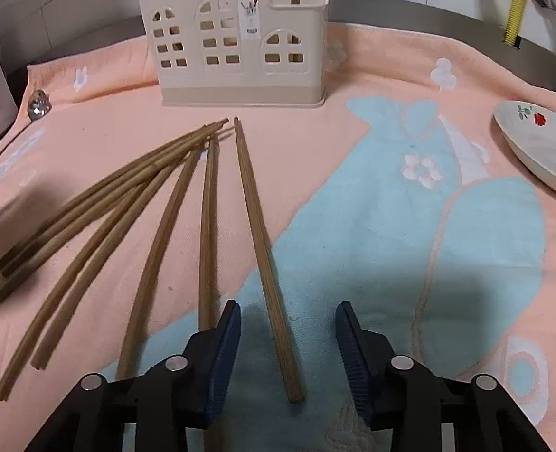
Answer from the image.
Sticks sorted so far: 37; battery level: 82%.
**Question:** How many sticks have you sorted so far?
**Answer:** 37 sticks

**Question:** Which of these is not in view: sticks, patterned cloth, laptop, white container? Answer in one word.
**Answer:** Laptop

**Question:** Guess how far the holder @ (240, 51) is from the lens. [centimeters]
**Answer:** roughly 24.2 cm

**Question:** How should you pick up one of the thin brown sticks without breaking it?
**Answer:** Grip it gently near the middle.

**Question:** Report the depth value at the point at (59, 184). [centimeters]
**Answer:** roughly 22.5 cm

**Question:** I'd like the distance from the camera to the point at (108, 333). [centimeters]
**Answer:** roughly 13.0 cm

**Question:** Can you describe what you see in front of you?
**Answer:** Several thin brown sticks lie on a pink and light-blue flower-patterned cloth, with a white perforated container behind them and black gripper fingers in the foreground.

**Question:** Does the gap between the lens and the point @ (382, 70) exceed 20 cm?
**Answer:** yes

